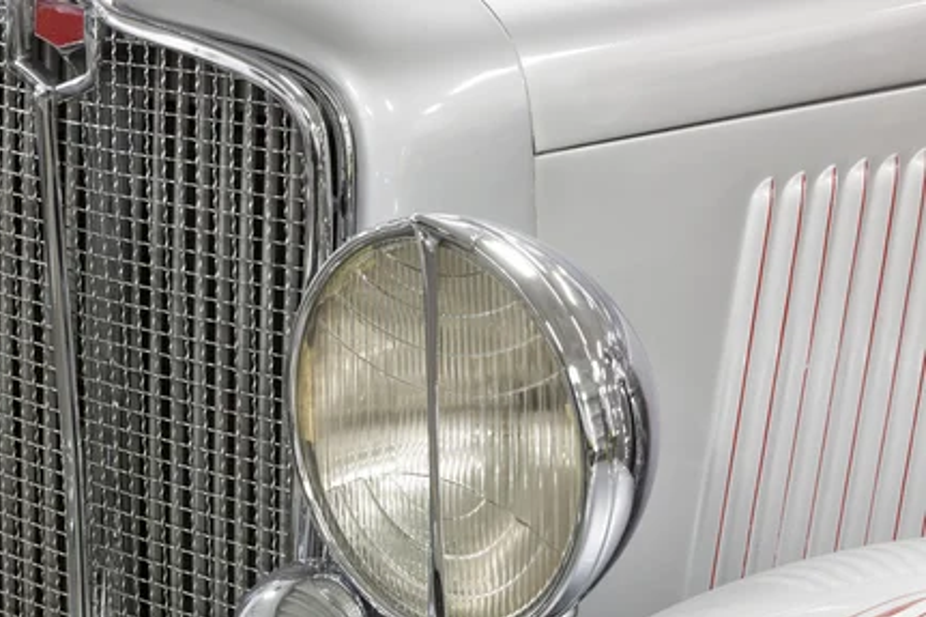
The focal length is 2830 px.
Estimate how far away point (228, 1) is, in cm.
192.1
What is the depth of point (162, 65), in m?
1.972
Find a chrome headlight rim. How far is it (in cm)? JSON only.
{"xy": [591, 398], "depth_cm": 166.7}
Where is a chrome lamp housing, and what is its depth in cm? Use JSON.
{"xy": [469, 426], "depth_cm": 173.7}
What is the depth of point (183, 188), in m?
1.984
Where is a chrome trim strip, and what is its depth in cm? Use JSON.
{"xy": [67, 437], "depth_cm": 211.8}
